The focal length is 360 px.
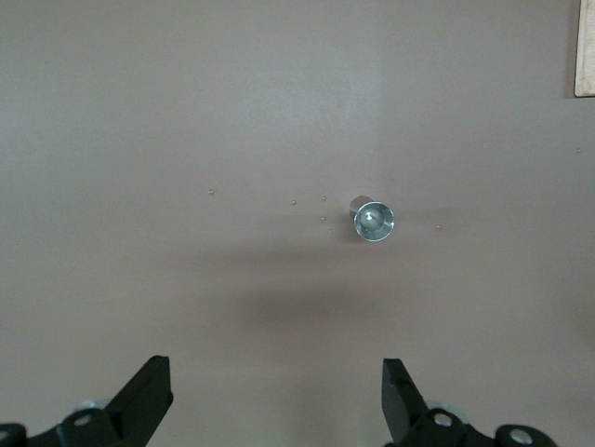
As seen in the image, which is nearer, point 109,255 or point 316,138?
point 316,138

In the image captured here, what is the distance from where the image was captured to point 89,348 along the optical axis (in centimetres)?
59.9

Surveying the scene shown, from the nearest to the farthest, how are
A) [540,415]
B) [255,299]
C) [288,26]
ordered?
[288,26] → [255,299] → [540,415]

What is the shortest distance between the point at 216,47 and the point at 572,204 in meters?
0.58

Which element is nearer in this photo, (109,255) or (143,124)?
(143,124)

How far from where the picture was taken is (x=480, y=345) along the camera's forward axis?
0.59 metres

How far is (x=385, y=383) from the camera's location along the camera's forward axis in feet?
0.54

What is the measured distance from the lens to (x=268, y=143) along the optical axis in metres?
0.53

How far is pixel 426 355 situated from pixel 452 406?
106 mm

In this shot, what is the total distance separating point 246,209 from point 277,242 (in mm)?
70

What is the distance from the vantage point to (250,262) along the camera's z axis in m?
0.57

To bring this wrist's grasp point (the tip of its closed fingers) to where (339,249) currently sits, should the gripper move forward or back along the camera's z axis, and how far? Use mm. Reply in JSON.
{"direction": "forward", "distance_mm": 398}

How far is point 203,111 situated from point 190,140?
4.6 cm

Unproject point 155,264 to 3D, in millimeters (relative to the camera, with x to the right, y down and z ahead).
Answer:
(-230, 59, 569)

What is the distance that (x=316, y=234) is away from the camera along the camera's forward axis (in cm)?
55.8

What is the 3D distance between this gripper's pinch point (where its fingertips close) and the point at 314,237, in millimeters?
399

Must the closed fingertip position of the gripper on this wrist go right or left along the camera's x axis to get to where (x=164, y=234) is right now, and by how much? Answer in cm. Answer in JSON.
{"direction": "left", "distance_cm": 20.2}

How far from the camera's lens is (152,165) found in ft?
1.77

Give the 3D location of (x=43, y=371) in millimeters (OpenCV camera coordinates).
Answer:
(-438, 244, 607)

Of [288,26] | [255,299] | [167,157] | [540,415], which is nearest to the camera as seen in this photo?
[288,26]

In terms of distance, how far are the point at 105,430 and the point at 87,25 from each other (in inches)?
22.77

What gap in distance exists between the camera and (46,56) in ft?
1.67

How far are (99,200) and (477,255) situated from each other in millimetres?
594

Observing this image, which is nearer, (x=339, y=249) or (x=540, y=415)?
(x=339, y=249)

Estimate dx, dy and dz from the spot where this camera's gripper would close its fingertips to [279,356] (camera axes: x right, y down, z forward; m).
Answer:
(-0.025, 0.152, 0.436)

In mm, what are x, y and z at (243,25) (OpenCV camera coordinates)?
(-80, -281, 500)

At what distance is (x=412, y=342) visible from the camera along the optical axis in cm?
59.4
